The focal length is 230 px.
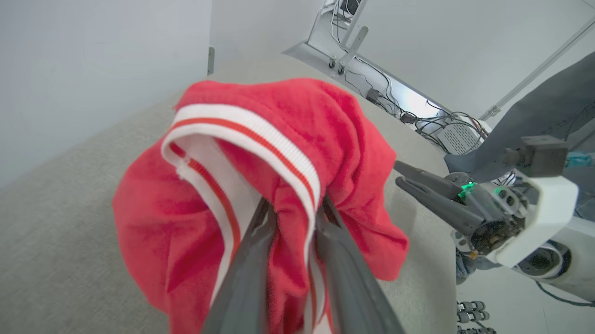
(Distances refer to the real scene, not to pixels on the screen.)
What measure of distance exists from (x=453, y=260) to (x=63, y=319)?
1.441 feet

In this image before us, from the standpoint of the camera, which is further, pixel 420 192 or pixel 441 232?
pixel 441 232

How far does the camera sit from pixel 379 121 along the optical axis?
0.481 m

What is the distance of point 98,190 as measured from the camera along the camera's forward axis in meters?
0.214

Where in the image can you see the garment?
[325, 139]

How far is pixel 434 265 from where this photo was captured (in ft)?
1.011

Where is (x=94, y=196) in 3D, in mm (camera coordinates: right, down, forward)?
(-190, 33, 210)

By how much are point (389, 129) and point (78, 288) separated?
1.659ft

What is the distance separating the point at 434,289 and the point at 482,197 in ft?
0.437

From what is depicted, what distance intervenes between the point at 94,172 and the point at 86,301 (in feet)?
0.398

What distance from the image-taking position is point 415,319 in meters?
0.251

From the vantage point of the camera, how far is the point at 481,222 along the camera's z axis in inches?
9.12

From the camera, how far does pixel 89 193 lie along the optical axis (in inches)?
8.29

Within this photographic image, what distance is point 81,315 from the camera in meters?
0.156

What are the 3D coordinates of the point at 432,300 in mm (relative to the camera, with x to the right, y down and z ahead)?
(166, 172, 276)

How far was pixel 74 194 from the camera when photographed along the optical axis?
20.6 cm

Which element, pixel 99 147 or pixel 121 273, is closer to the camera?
pixel 121 273

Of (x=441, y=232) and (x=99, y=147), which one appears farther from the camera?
(x=441, y=232)
